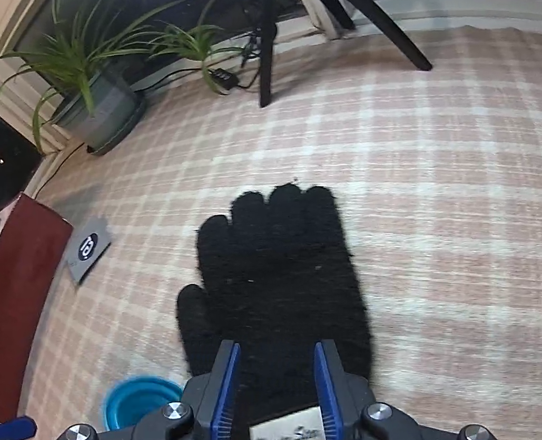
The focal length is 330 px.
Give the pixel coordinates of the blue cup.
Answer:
(140, 399)

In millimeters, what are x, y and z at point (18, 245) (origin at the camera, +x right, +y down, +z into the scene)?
(-339, 20, 340)

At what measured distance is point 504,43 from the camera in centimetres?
24.0

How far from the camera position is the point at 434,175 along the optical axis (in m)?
0.200

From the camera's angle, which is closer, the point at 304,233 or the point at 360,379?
the point at 360,379

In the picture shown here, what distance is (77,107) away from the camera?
1.408 ft

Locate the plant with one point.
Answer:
(100, 102)

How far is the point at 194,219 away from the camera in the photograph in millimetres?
289

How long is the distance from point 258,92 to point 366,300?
0.921 ft

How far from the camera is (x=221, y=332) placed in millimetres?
192

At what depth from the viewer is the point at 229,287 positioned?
19.7cm

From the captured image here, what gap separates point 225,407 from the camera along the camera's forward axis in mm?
80

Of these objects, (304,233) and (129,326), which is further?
(129,326)

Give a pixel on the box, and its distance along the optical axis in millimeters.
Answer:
(7, 305), 313 millimeters

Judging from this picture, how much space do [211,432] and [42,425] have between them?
352 millimetres

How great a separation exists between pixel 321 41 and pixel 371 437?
428mm

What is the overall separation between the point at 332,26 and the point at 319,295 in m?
0.343

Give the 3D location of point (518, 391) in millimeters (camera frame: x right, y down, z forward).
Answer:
(122, 79, 108)

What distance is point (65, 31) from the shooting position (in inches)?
15.23
